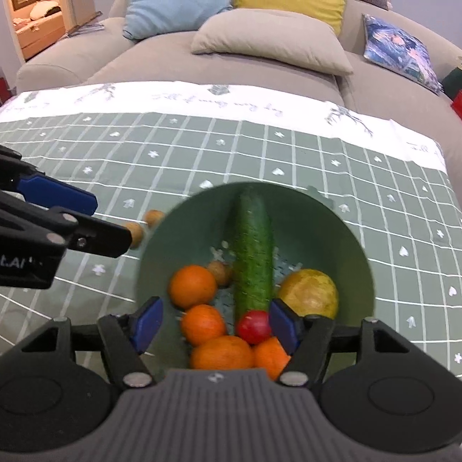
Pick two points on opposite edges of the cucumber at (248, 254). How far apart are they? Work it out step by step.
True size: about 3.3 cm
Edges: (235, 254), (273, 254)
Apparent size = 273 - 235 = 38 px
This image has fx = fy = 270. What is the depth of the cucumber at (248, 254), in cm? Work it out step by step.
Distance = focal length * true size / apparent size = 270 * 3.3 / 38 = 23.4 cm
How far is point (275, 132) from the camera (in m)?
0.43
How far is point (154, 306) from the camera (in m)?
0.12
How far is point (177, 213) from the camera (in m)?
0.23
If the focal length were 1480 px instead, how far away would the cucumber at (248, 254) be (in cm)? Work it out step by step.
Distance = focal length * true size / apparent size = 1480 * 3.3 / 38 = 128.5 cm
